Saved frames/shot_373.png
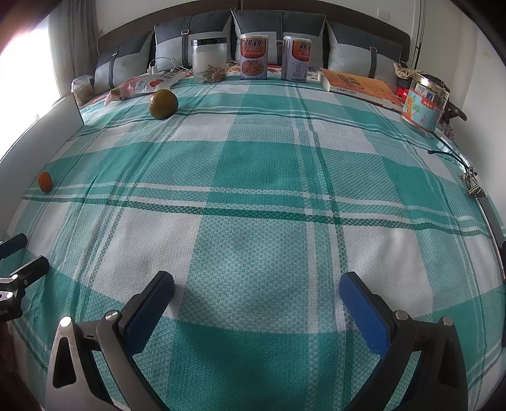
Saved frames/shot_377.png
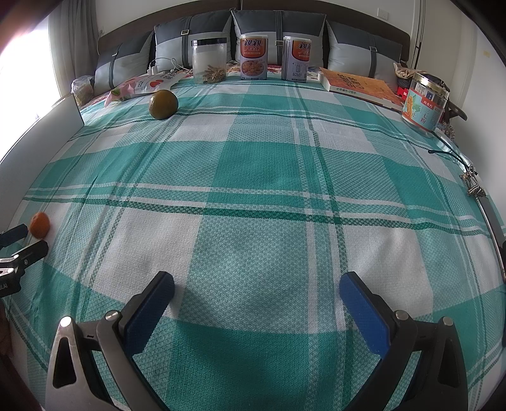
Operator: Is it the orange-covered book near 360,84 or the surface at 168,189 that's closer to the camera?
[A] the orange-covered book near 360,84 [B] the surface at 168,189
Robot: [B]
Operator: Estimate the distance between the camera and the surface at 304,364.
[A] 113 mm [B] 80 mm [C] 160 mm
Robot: [B]
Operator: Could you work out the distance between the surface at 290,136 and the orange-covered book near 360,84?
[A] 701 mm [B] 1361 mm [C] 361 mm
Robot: [C]
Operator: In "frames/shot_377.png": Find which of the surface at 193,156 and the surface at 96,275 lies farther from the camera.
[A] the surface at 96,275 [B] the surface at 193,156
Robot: [B]
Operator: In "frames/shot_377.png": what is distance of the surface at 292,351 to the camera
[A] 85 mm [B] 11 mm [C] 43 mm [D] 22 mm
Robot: [A]
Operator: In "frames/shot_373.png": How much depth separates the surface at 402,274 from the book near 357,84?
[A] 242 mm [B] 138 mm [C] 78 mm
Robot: [A]
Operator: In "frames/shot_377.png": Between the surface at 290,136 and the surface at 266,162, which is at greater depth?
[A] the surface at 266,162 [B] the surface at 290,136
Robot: [B]
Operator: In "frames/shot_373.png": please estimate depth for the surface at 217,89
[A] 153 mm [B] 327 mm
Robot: [B]
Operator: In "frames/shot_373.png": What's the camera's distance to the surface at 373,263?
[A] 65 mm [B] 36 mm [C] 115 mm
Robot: [C]
